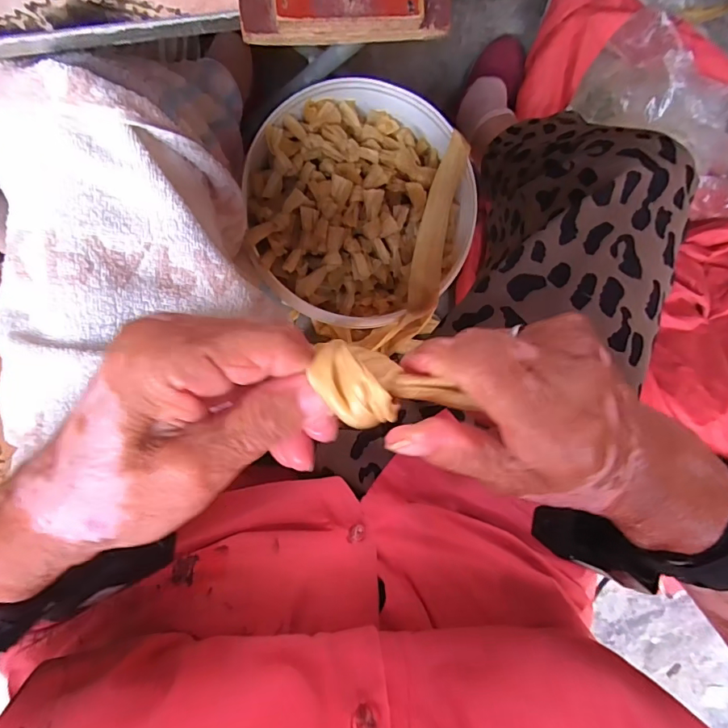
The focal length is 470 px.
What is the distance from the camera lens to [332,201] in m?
0.500

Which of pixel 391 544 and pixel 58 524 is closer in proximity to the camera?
pixel 58 524

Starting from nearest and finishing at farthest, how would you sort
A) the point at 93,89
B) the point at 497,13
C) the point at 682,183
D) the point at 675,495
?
the point at 675,495
the point at 93,89
the point at 682,183
the point at 497,13

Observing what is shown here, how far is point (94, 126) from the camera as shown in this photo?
28.9 centimetres

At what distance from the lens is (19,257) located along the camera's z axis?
287 mm

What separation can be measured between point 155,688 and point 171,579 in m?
0.075

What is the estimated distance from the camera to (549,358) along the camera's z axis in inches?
6.54

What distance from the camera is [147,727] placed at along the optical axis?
0.174m

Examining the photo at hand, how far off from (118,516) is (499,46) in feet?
2.814

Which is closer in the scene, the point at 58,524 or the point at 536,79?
the point at 58,524

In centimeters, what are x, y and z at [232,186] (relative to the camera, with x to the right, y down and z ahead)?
(-11.0, -15.0, 39.2)

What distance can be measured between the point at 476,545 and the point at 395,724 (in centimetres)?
12.5

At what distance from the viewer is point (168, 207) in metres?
0.303

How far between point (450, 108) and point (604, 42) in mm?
234

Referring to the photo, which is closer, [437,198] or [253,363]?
[253,363]

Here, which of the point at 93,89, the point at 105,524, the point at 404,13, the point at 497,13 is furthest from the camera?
the point at 497,13

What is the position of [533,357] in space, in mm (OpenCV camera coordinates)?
(61, -2, 168)

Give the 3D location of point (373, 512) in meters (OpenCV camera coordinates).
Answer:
(0.006, 0.089, 0.279)

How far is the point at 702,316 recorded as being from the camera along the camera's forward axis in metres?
0.678

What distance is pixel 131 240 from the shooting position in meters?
0.301

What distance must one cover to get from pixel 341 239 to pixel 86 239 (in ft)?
0.897

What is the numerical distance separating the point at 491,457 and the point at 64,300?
264 mm

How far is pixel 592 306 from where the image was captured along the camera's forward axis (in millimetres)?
335
